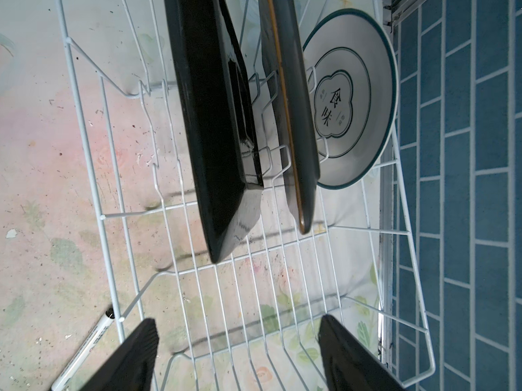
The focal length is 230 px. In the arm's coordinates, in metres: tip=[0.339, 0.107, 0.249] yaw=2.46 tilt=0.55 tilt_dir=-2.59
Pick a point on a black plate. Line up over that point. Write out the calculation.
Black plate: pixel (206, 51)
Where the gripper would land: (199, 245)
Error right in the picture ≈ -0.009 m, ignoring height (the point only appears right of the landing spot because of the viewpoint)
Error up in the picture ≈ 0.129 m
Picture right, in the arm's axes = (cos(yaw), sin(yaw)) = (cos(2.46), sin(2.46)) = (-0.777, 0.630)
Picture up, in the arm's axes = (-sin(yaw), cos(yaw)) = (-0.630, -0.777)
Move = error right × picture right + error up × picture up = -0.009 × (-0.777, 0.630) + 0.129 × (-0.630, -0.777) = (-0.074, -0.106) m
Target = tip + move = (0.339, 0.107) + (-0.074, -0.106) = (0.265, 0.001) m
Length of the move = √((-0.074)² + (-0.106)²) = 0.129 m
Lined up to begin with (within 0.02 m)? 0.129 ≥ 0.02, so no
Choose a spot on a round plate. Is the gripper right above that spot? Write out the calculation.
Round plate: pixel (347, 46)
Where the gripper would land: (199, 245)
Error right in the picture ≈ 0.147 m
Error up in the picture ≈ 0.211 m
Picture right, in the arm's axes = (cos(yaw), sin(yaw)) = (cos(2.46), sin(2.46)) = (-0.777, 0.630)
Picture up, in the arm's axes = (-sin(yaw), cos(yaw)) = (-0.630, -0.777)
Move = error right × picture right + error up × picture up = 0.147 × (-0.777, 0.630) + 0.211 × (-0.630, -0.777) = (-0.247, -0.071) m
Target = tip + move = (0.339, 0.107) + (-0.247, -0.071) = (0.092, 0.036) m
Length of the move = √((-0.247)² + (-0.071)²) = 0.257 m
Lined up (within 0.02 m)? 0.257 ≥ 0.02, so no
